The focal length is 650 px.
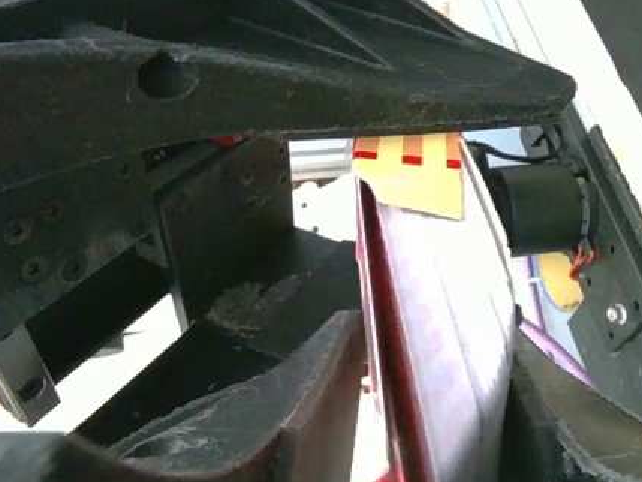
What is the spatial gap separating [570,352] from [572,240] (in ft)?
0.347

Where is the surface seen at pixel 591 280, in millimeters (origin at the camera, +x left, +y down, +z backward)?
(-185, 27, -423)

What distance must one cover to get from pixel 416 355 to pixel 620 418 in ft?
0.120

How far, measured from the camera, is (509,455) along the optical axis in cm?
10.5

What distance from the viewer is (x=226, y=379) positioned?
0.172 metres

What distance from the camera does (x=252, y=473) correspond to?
0.256 ft

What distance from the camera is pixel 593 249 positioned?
0.414m

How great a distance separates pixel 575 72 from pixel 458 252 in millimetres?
365

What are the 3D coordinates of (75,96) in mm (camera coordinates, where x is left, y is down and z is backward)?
(38, -23, -109)

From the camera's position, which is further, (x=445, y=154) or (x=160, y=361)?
(x=160, y=361)

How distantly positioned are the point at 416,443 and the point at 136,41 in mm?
80

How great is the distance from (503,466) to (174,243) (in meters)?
0.101

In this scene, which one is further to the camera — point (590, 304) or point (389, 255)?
point (590, 304)

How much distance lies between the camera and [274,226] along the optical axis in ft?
0.675

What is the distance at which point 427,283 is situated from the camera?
0.118 m

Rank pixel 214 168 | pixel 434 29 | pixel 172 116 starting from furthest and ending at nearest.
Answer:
pixel 214 168, pixel 434 29, pixel 172 116

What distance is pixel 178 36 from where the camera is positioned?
13.9cm

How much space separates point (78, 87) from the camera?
109 mm

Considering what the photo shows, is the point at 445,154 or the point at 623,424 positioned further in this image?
the point at 445,154

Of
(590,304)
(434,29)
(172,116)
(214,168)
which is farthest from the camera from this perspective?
(590,304)

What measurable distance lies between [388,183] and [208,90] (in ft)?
0.121

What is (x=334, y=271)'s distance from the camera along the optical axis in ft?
0.653

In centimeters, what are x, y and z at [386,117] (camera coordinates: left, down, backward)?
(-1.3, -2.3, -12.3)
